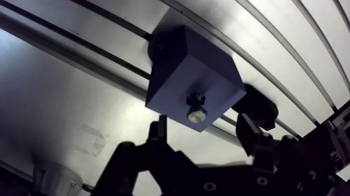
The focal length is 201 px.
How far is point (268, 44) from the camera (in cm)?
22.3
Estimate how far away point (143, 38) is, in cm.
22.8
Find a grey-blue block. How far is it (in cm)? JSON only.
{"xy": [193, 78], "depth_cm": 17.9}
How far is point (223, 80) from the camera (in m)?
0.180
